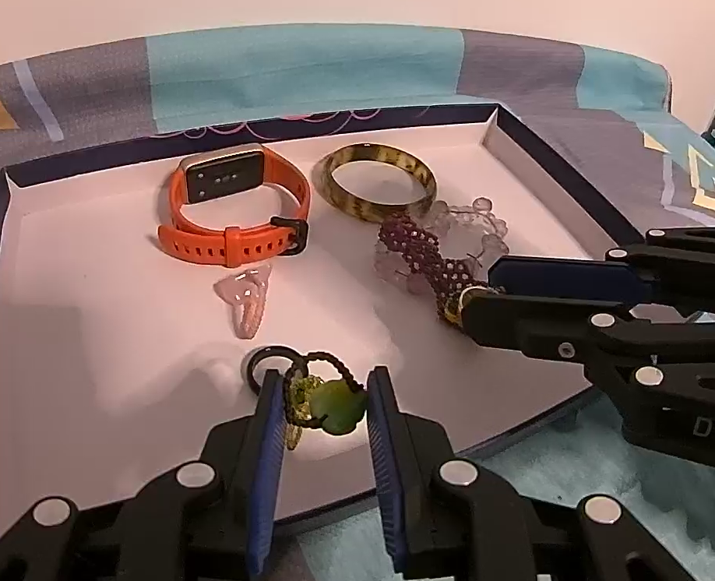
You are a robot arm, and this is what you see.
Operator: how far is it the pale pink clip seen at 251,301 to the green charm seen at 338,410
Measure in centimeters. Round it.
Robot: 8 centimeters.
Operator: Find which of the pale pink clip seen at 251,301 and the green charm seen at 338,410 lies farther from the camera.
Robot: The pale pink clip.
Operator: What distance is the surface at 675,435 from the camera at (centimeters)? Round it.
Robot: 9 centimeters.
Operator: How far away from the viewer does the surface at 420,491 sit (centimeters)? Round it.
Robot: 8 centimeters.
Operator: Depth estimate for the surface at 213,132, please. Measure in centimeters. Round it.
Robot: 22 centimeters.
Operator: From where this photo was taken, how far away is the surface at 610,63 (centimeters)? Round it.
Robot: 45 centimeters.
